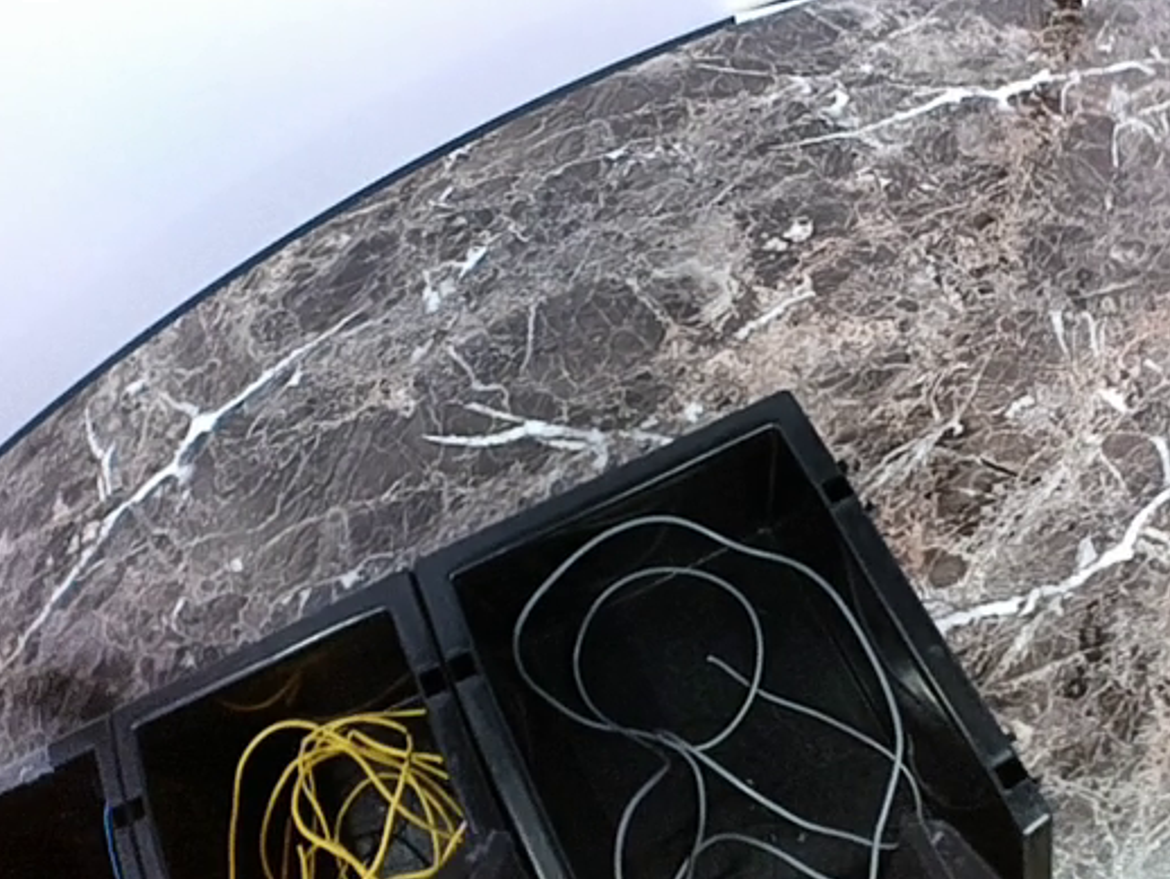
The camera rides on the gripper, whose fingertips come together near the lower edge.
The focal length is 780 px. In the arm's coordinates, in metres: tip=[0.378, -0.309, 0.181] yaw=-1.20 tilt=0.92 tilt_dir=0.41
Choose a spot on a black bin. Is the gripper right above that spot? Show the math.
Black bin: at (757, 477)
Spot straight below the gripper: (731, 853)
Error right in the image ~ 0.012 m
Error up in the image ~ 0.113 m
Image right, in the arm's axes = (cos(yaw), sin(yaw)) = (cos(-1.20), sin(-1.20)) = (0.362, -0.932)
Image up, in the arm's axes = (-sin(yaw), cos(yaw)) = (0.932, 0.362)
Move = error right * image right + error up * image up = 0.012 * (0.362, -0.932) + 0.113 * (0.932, 0.362) = (0.110, 0.030) m
New position = tip + move = (0.378, -0.309) + (0.110, 0.030) = (0.488, -0.279) m
Length of the move = sqrt(0.110**2 + 0.030**2) = 0.114 m
Lined up (within 0.02 m)? 0.114 >= 0.02, so no
